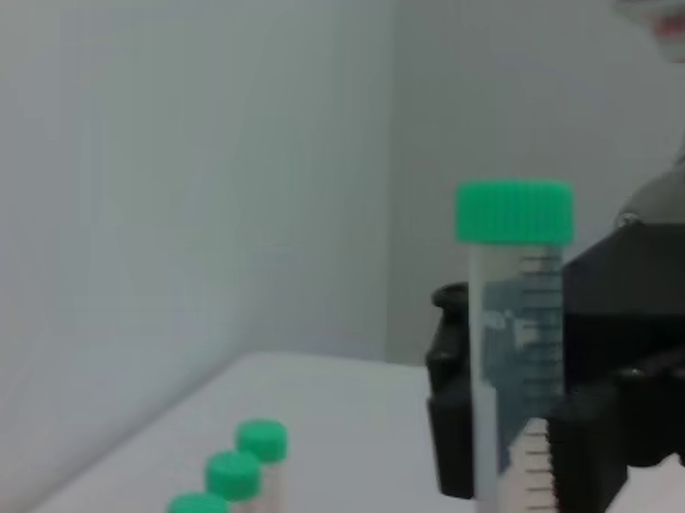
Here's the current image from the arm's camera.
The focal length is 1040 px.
quick q: pixel (218, 212) farther from cam than pixel (353, 501)? Format: JSON
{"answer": true}
quick q: pixel (363, 326) farther from cam than pixel (43, 377)? Format: JSON
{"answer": true}
quick q: pixel (331, 33) farther from cam than pixel (394, 128)? Format: JSON
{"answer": false}
How far into the scene is pixel (423, 128), counting from the camera (inches)? Roughly is fine. Format: JSON
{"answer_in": 46}
Using depth, how far is pixel (353, 501) from pixel (218, 212) (inches)? Roughly is fine. Format: JSON
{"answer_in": 10}
